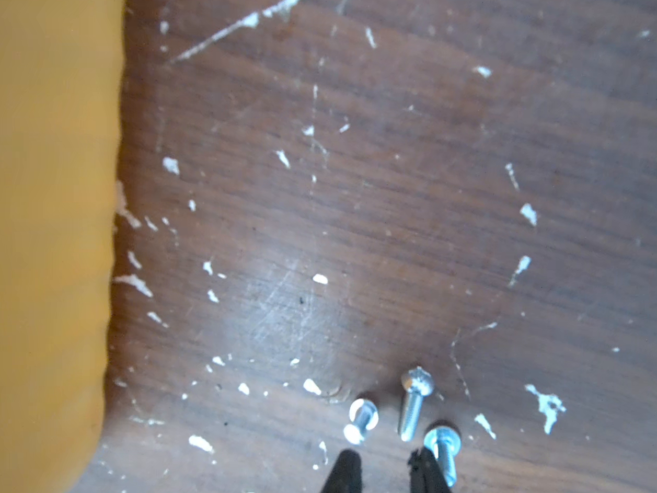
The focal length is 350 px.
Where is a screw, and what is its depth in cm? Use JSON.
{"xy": [416, 380], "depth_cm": 10.4}
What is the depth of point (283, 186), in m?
0.096
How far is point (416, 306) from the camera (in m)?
0.104
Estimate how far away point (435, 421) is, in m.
0.115
